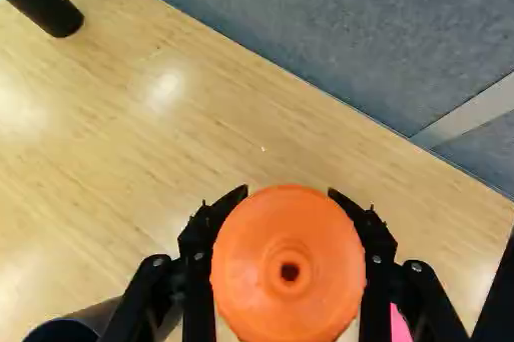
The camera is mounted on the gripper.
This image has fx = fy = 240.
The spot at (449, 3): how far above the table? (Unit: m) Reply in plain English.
It's 0.208 m up.
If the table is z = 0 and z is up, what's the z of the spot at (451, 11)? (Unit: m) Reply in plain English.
Its height is 0.202 m.
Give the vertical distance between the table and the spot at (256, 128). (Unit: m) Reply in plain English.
Its height is 0.000 m.
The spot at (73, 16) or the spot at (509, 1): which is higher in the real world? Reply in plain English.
It's the spot at (509, 1).
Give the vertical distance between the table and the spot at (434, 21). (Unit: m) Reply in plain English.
Its height is 0.185 m.
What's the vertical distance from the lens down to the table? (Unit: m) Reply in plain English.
The camera is at 0.390 m.
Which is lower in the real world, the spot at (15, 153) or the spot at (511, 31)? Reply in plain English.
The spot at (15, 153) is lower.
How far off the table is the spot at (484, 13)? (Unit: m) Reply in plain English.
It's 0.214 m up.
